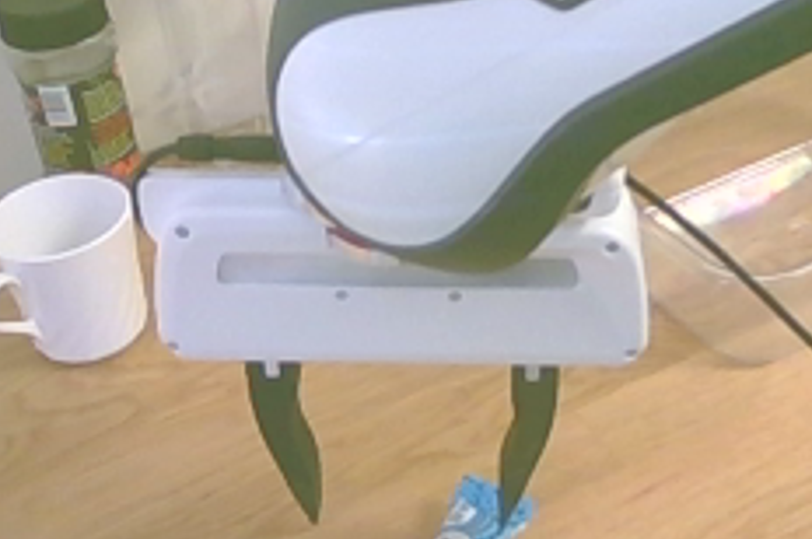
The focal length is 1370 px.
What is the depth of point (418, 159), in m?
0.34
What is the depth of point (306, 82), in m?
0.35
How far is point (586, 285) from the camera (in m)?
0.54
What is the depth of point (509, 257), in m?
0.36
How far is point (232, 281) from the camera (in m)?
0.54
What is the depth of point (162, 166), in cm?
53.4
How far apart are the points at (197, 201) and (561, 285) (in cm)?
14.4
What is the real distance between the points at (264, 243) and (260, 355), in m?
0.06
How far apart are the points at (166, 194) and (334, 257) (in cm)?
7.0
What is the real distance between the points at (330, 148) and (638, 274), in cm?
20.2
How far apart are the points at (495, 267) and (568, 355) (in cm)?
18.8
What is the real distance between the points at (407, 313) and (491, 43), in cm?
23.4
